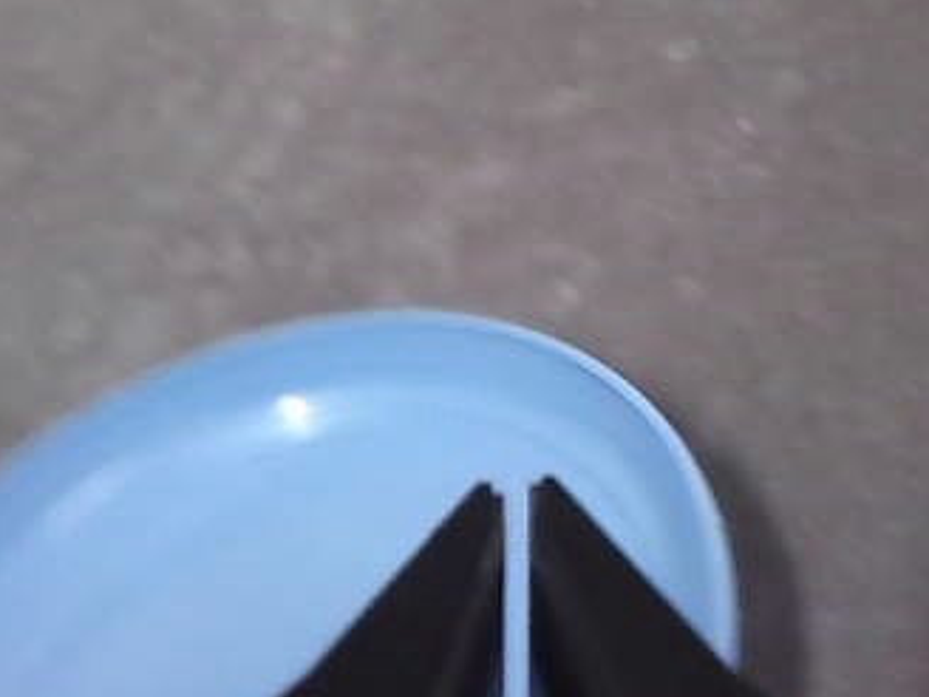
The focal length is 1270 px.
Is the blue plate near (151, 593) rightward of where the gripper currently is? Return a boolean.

false

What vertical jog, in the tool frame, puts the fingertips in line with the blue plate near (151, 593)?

12.2 centimetres down

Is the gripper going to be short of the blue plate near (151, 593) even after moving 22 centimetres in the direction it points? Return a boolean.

false

